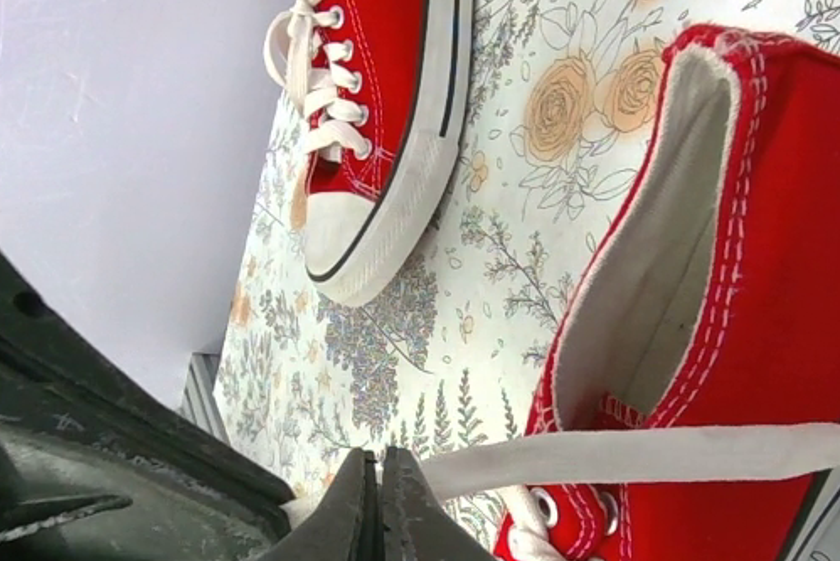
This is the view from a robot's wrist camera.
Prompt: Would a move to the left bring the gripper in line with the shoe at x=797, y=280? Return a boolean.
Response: False

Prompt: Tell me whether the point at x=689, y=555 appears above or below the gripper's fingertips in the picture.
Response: Below

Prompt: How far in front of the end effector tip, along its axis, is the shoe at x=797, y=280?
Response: About 0.014 meters

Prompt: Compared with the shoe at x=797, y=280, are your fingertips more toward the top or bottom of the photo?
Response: Bottom

